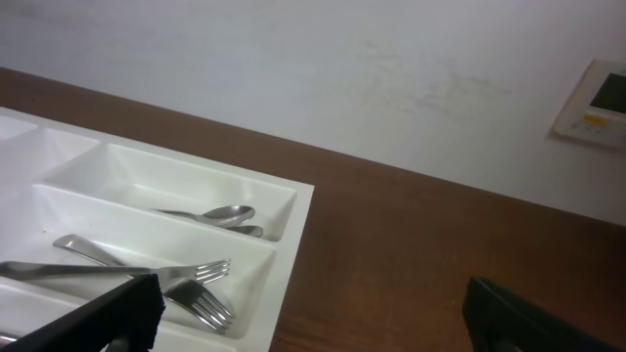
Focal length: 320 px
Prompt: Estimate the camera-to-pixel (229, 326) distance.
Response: Roughly 0.256 metres

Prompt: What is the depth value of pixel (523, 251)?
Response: Roughly 0.449 metres

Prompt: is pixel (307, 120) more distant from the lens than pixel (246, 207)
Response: Yes

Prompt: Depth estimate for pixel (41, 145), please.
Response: Roughly 0.382 metres

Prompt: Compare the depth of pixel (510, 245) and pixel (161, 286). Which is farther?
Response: Pixel (510, 245)

